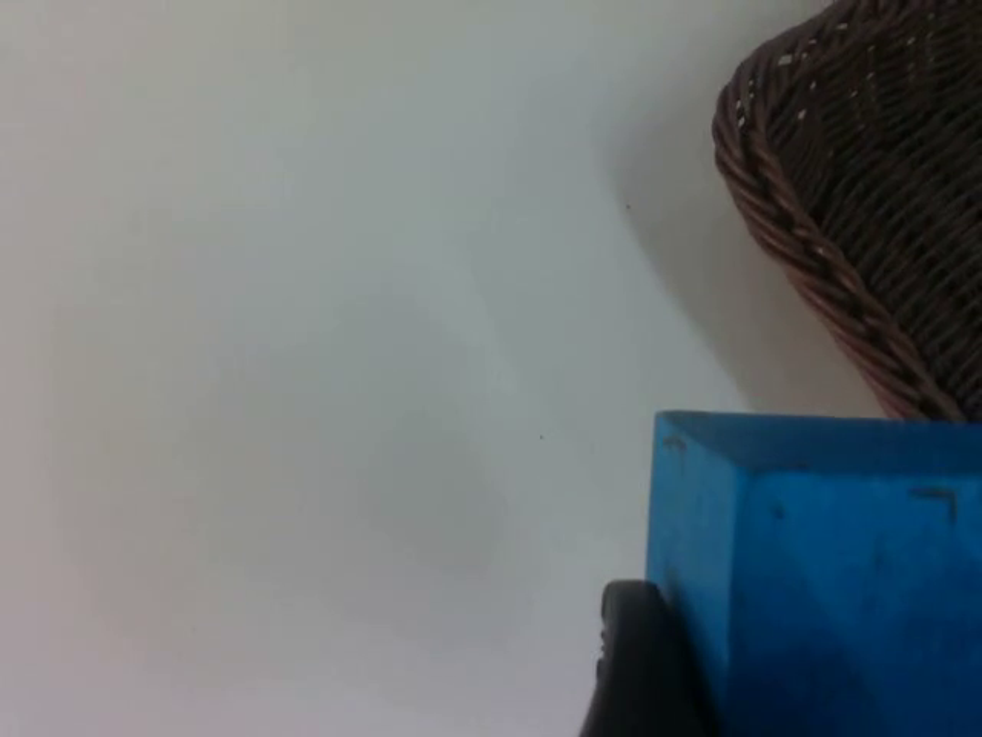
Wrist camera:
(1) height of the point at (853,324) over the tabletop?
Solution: 6 cm
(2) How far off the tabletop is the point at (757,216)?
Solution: 6 cm
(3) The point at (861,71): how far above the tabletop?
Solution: 5 cm
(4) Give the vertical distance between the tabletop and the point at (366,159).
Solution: 0 cm
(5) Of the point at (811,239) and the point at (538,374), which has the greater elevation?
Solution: The point at (811,239)
